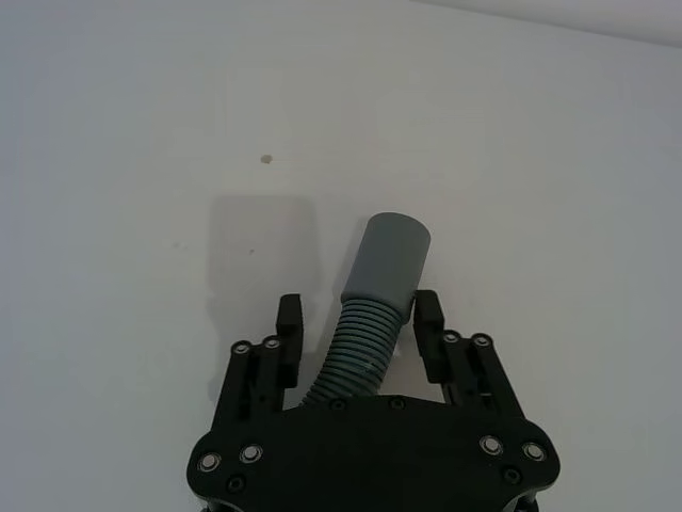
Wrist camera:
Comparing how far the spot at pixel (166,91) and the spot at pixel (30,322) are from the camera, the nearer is the spot at pixel (30,322).
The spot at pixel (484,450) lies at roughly one hundred four millimetres from the camera.
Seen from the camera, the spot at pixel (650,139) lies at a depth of two hundred twenty-nine millimetres.
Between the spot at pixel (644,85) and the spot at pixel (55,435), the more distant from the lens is the spot at pixel (644,85).
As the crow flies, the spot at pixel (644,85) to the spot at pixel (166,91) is two hundred seventy-five millimetres.
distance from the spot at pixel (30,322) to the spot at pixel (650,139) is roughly three hundred seventeen millimetres
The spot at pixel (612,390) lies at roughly one hundred seventy-three millimetres from the camera.
